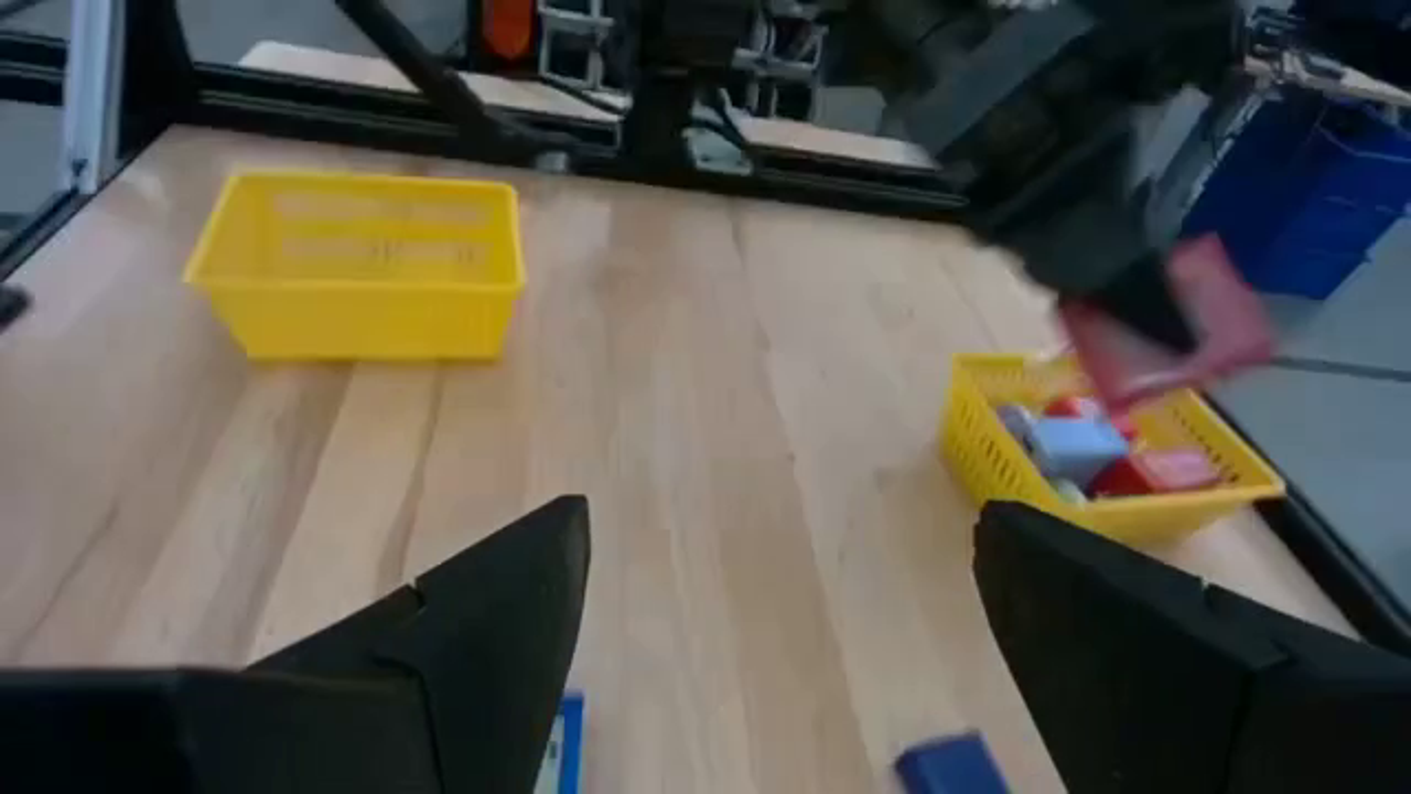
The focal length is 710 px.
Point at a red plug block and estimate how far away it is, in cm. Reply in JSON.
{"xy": [1149, 473], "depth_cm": 36.8}
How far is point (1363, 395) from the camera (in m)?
2.31
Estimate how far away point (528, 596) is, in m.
0.08
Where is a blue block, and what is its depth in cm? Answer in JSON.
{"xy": [949, 764], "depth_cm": 26.5}
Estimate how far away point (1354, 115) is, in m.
2.43
